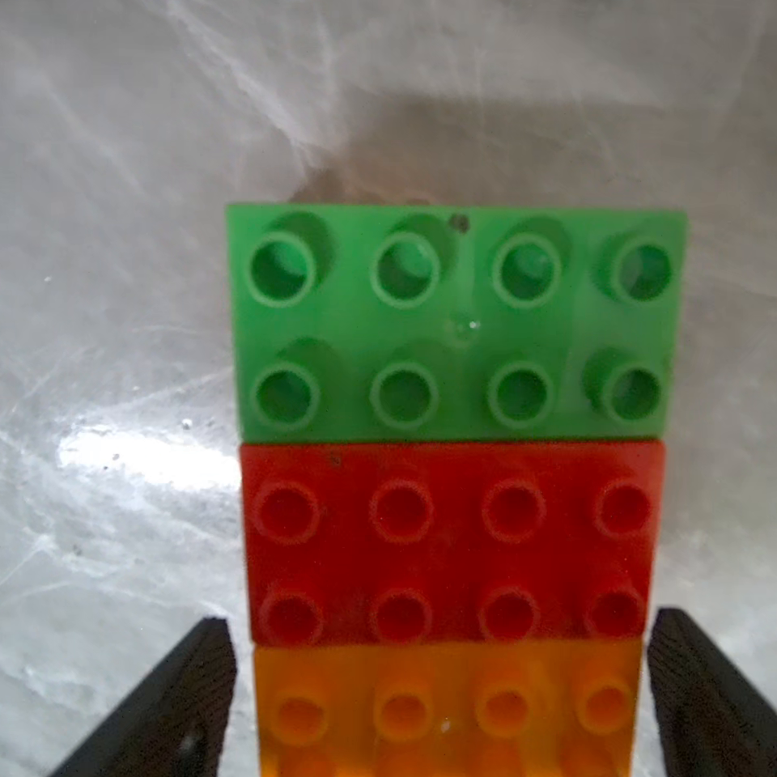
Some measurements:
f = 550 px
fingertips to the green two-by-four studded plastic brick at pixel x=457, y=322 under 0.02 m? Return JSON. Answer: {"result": false}
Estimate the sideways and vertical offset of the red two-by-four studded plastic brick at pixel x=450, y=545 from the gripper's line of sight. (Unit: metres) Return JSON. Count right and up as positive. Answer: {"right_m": 0.003, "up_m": 0.026}
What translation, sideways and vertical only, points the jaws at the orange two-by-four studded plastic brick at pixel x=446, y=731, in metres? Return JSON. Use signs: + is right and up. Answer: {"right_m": 0.003, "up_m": -0.004}
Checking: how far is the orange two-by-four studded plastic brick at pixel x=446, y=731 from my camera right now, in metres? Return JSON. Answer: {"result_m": 0.088}
